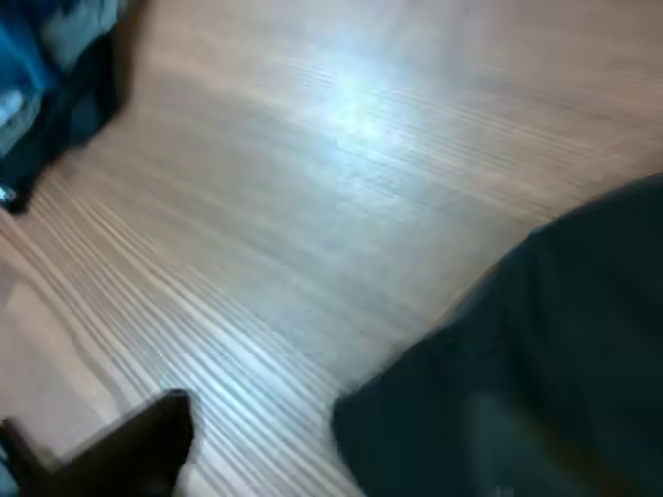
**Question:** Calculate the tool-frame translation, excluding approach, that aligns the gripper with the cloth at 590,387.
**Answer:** Right by 11.0 cm / down by 6.3 cm.

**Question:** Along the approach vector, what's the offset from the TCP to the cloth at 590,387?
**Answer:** Approx. 7.7 cm.

